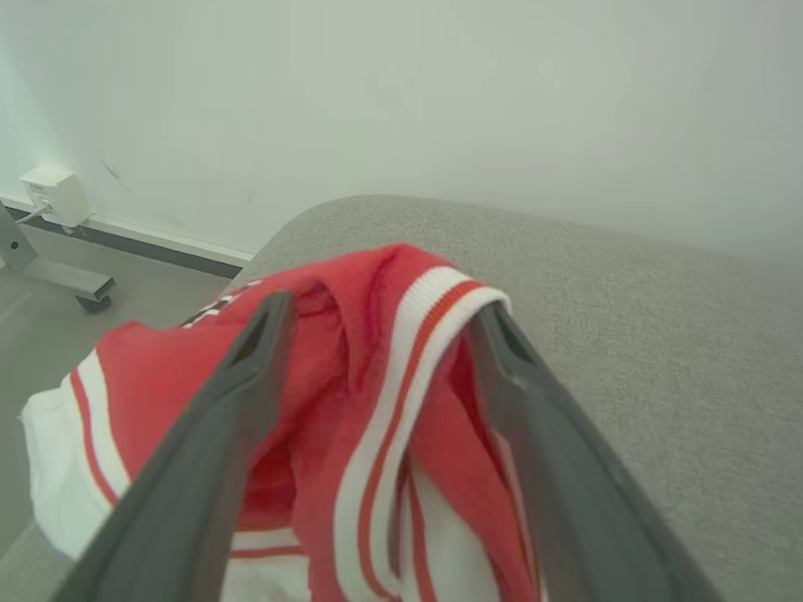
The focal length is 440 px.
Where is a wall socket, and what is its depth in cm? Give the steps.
Location: (50, 194)
Endpoints: (43, 164), (70, 228)
Span in the image = sqrt((70 - 43)^2 + (228 - 164)^2) = 69 px
True span ≈ 11.0 cm
Depth = focal length * true span / span in the image = 440 * 11.0 / 69 = 70.1 cm
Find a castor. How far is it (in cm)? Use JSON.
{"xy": [94, 305], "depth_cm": 67.7}
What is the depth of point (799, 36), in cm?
31.7
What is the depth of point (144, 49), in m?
0.518
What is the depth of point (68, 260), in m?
0.763
